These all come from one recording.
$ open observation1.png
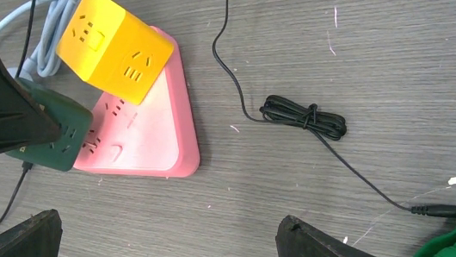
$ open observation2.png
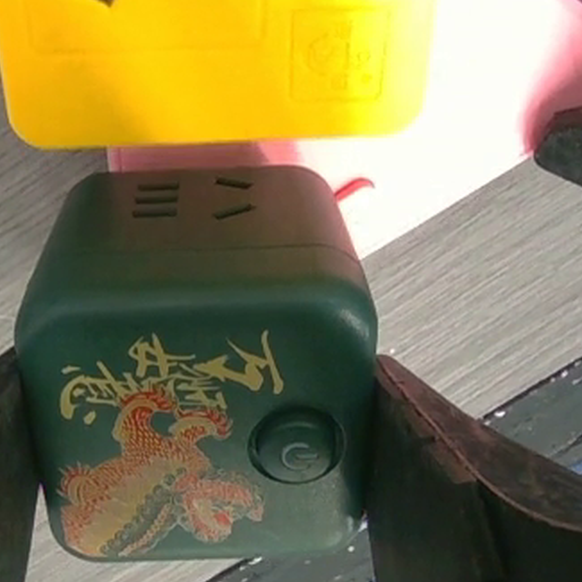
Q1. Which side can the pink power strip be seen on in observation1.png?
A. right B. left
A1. B

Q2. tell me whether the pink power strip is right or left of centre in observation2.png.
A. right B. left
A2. A

